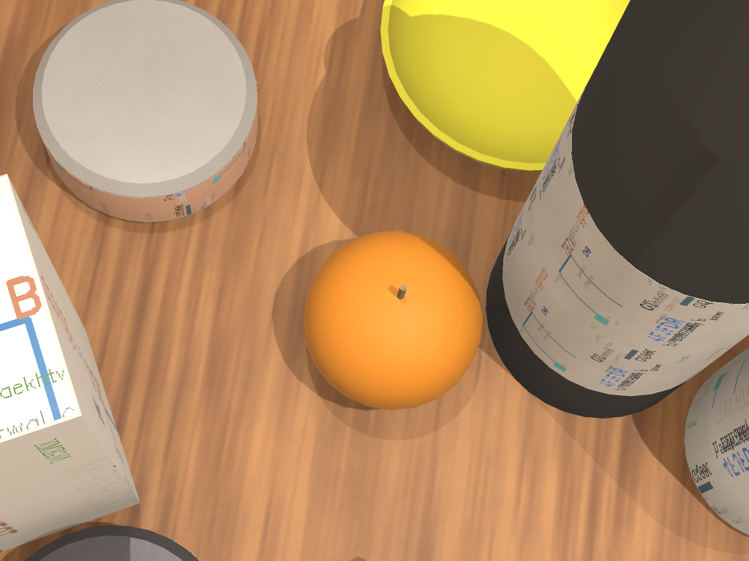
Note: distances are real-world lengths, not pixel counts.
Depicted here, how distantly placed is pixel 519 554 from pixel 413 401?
2.95 inches

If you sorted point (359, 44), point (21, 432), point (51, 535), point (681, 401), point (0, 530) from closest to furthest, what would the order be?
1. point (21, 432)
2. point (0, 530)
3. point (51, 535)
4. point (681, 401)
5. point (359, 44)

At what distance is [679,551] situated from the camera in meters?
0.494

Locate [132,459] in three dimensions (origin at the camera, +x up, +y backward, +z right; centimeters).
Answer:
(-6.7, -48.9, -9.0)

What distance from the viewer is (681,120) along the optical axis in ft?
0.961

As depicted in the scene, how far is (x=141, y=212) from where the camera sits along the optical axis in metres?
0.504

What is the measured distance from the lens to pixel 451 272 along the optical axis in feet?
1.521

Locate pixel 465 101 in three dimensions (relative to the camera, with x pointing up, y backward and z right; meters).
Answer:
(0.074, -0.540, 0.038)

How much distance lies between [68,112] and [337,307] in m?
0.130

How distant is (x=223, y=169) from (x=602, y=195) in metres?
0.188

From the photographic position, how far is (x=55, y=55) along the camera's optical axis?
0.499 metres

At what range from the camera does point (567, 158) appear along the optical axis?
37.4 cm

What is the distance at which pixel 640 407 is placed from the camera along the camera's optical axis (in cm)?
49.9

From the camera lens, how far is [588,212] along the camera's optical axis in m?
0.365

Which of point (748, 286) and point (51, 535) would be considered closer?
point (748, 286)

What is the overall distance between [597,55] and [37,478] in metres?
0.296
